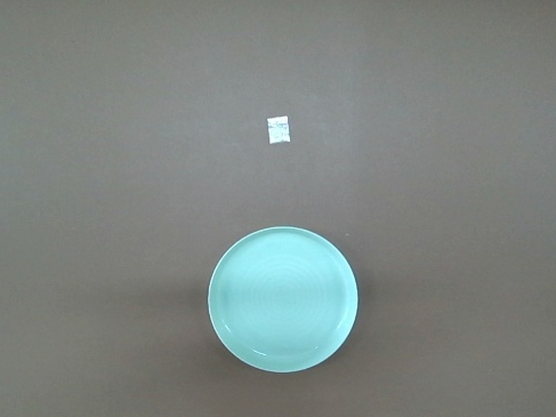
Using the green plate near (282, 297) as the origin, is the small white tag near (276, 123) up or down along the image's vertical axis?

up

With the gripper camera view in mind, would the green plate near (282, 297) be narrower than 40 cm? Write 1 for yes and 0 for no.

1

